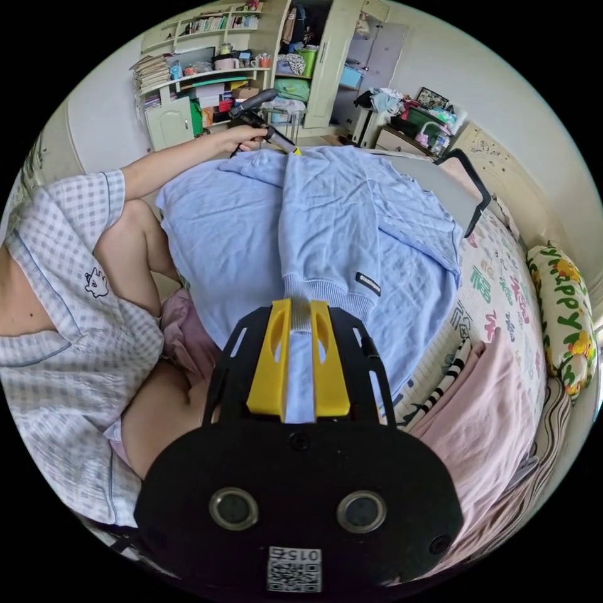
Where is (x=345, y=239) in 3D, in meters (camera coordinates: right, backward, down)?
(0.074, -0.277, -0.109)

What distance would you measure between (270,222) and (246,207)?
63 mm

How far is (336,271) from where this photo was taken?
239 millimetres

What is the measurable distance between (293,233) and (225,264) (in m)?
0.112

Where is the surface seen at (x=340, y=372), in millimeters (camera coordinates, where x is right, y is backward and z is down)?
(17, -71, 29)

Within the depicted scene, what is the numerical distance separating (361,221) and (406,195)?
0.292 meters

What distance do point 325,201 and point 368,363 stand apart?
0.330m

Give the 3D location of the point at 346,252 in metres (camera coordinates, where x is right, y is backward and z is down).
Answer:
(0.072, -0.263, -0.081)

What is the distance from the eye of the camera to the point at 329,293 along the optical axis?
21.4 cm

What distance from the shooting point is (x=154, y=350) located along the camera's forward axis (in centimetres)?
38.9

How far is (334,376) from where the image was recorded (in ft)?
0.228

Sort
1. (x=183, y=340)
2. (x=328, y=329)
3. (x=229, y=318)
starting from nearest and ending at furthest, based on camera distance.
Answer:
1. (x=328, y=329)
2. (x=229, y=318)
3. (x=183, y=340)

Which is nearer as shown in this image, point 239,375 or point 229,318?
point 239,375

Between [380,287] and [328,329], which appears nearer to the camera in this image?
[328,329]

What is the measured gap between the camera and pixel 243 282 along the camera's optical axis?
23.7 centimetres

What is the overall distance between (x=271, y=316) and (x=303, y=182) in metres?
0.347

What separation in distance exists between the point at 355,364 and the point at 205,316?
0.746 feet

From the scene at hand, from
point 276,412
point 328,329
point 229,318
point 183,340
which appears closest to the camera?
point 276,412

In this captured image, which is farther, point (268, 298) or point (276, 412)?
point (268, 298)

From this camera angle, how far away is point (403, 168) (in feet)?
1.879

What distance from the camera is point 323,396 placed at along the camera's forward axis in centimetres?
6.2

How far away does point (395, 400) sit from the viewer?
21.7cm

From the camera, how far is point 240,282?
236 millimetres
